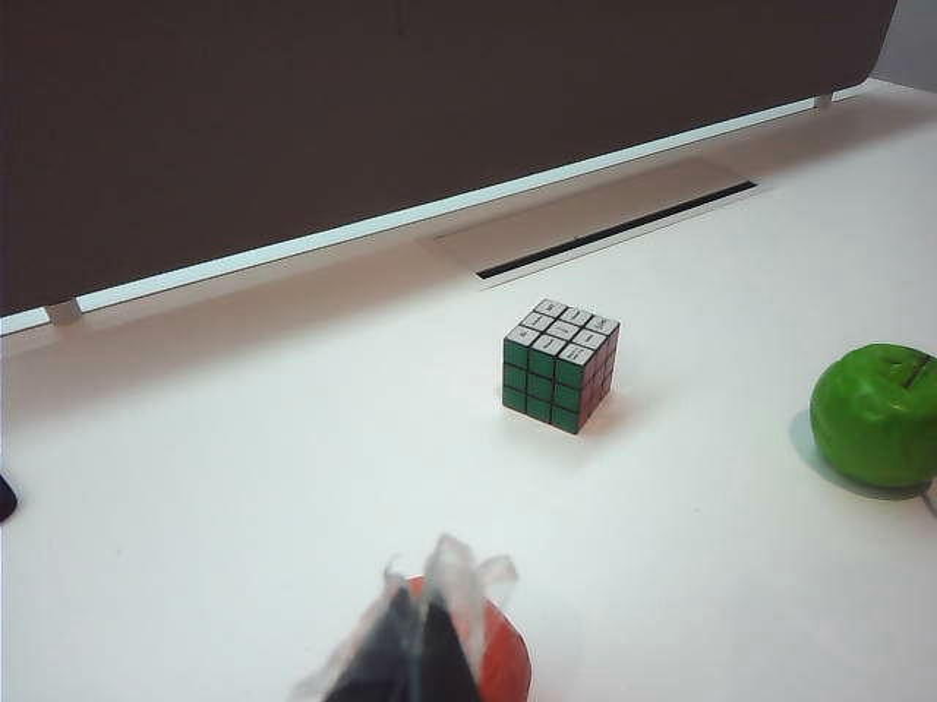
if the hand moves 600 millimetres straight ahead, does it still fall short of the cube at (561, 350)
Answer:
nope
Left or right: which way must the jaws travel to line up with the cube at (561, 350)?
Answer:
The answer is right.
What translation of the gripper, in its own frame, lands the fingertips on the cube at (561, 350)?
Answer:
Shift 56 millimetres right, 118 millimetres down and 296 millimetres forward.
